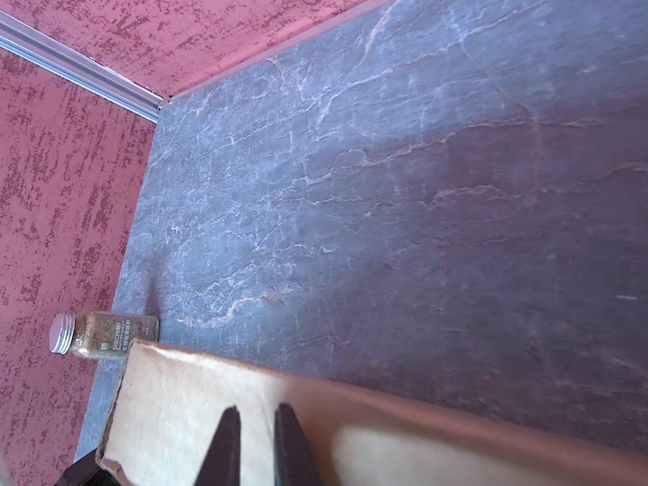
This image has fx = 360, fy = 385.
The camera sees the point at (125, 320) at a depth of 40.1 centimeters.
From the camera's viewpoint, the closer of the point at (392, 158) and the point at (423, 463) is the point at (423, 463).
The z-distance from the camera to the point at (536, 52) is 24.0 centimeters.
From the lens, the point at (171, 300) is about 43.2 centimeters away.
